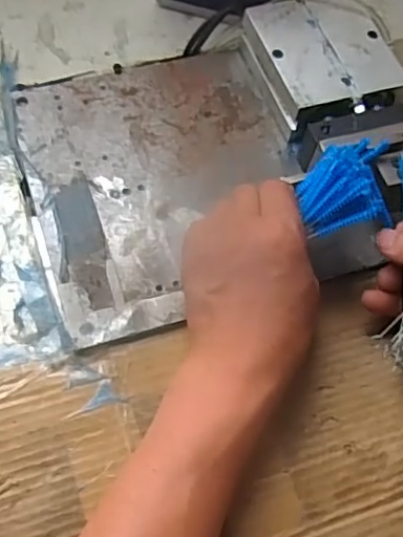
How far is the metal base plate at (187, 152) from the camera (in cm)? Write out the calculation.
Opposite edges: (59, 311), (374, 225)
Real size: about 24.6 cm
Size in pixels = sqrt((374 - 59)^2 + (311 - 225)^2) = 327 px
Focal length: about 620 px
Depth = focal length * real size / size in pixels = 620 * 24.6 / 327 = 46.6 cm
